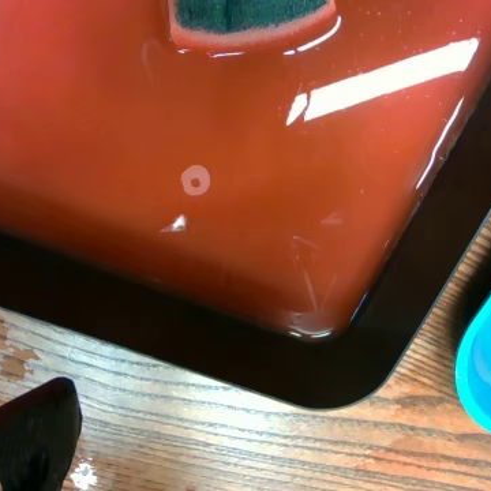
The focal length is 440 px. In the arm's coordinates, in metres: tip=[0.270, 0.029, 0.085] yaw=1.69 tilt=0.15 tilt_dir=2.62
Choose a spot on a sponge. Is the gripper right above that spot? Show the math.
Sponge: at (213, 25)
Spot straight below the gripper: (273, 257)
Error right in the image ≈ -0.019 m
Error up in the image ≈ 0.082 m
Image right, in the arm's axes = (cos(yaw), sin(yaw)) = (cos(1.69), sin(1.69)) = (-0.119, 0.993)
Image up, in the arm's axes = (-sin(yaw), cos(yaw)) = (-0.993, -0.119)
Move = error right × image right + error up × image up = -0.019 × (-0.119, 0.993) + 0.082 × (-0.993, -0.119) = (-0.079, -0.029) m
Goal = tip + move = (0.270, 0.029) + (-0.079, -0.029) = (0.191, 0.000) m
Distance to move = √((-0.079)² + (-0.029)²) = 0.084 m
Lined up (within 0.02 m)? 0.084 ≥ 0.02, so no
